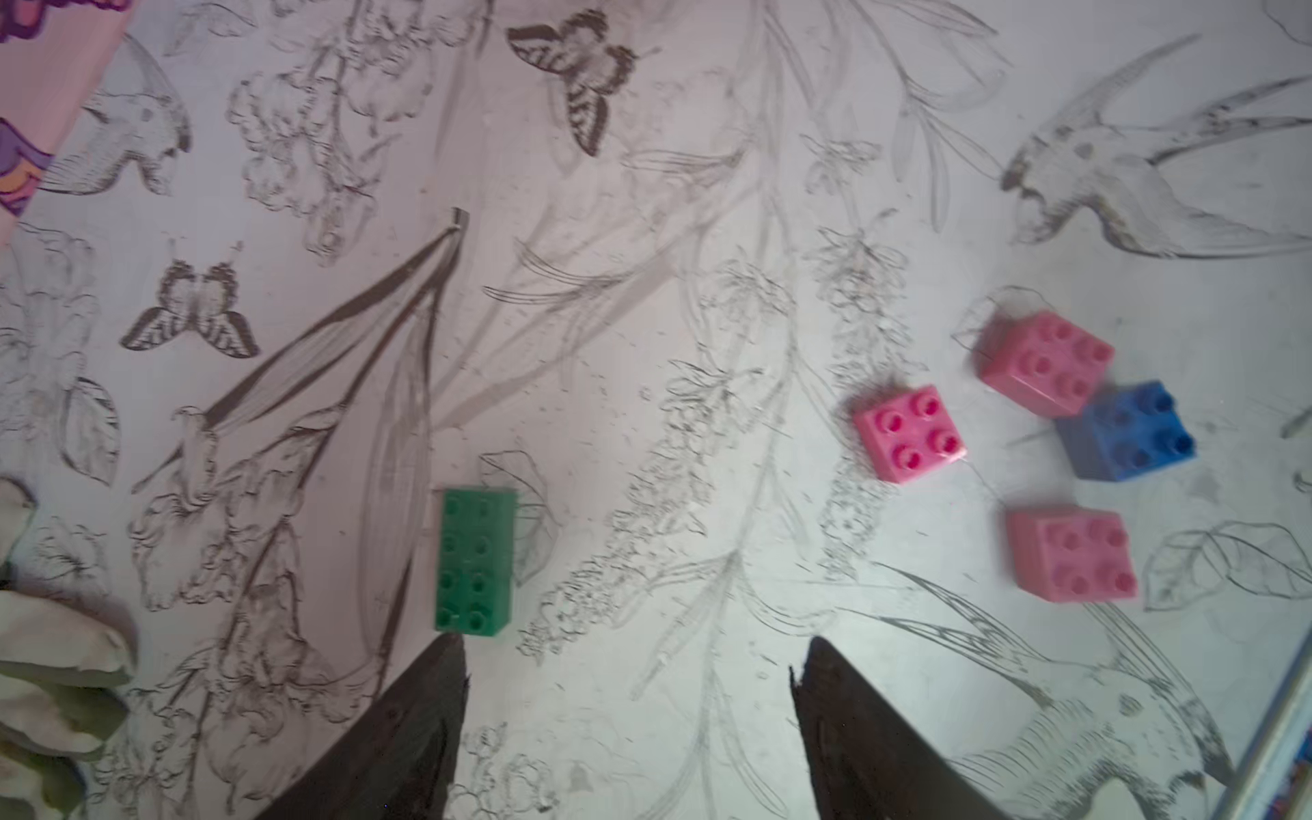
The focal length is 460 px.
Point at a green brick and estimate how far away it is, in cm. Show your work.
Position in the image: (475, 542)
Opposite edges: (439, 559), (513, 563)
Apparent size = sqrt((513 - 439)**2 + (563 - 559)**2) = 74 px
Real size ~ 3.5 cm
Depth = focal length * real size / apparent size = 460 * 3.5 / 74 = 21.8 cm
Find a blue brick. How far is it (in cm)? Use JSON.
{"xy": [1127, 436], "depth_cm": 19.4}
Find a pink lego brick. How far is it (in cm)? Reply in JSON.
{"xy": [1049, 363], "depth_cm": 19.8}
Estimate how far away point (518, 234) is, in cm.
25.4
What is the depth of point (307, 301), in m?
0.268
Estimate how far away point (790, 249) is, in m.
0.234
